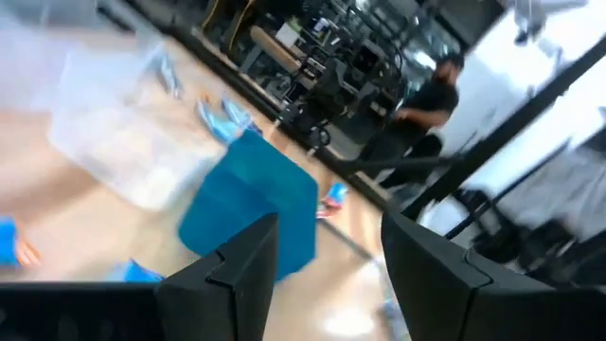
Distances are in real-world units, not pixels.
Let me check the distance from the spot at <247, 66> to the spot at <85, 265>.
~200.5cm
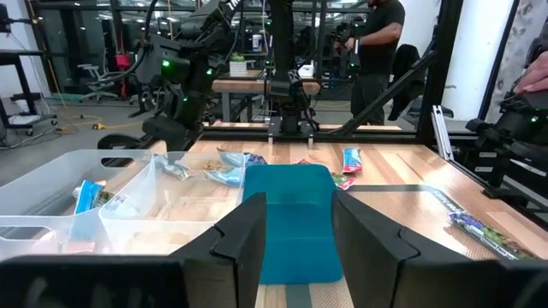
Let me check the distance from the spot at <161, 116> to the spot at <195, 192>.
~14.2cm
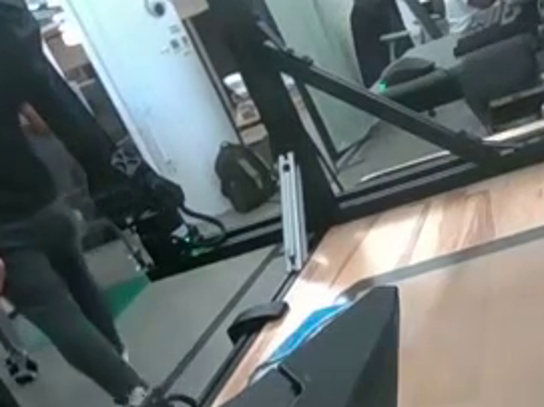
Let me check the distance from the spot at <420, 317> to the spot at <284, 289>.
~22.5cm
